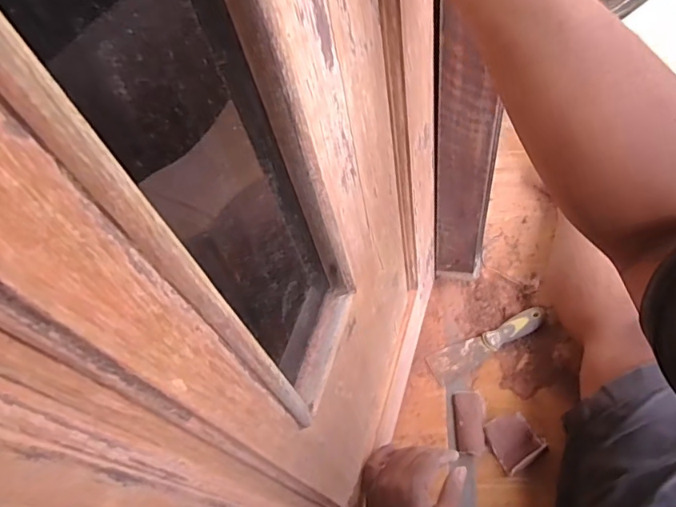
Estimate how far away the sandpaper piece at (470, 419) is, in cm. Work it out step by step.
Edge pixels: (467, 390), (473, 456)
True span across the view ~ 9.0 cm
Apparent span = sqrt((473 - 467)**2 + (456 - 390)**2) = 66 px
Focal length ~ 500 px
Distance = focal length * true span / apparent span = 500 * 9.0 / 66 = 68.2 cm
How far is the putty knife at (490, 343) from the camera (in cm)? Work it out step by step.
Edge pixels: (430, 370), (545, 315)
True span across the view ~ 18.8 cm
Apparent span = sqrt((545 - 430)**2 + (370 - 315)**2) = 127 px
Distance = focal length * true span / apparent span = 500 * 18.8 / 127 = 74.0 cm
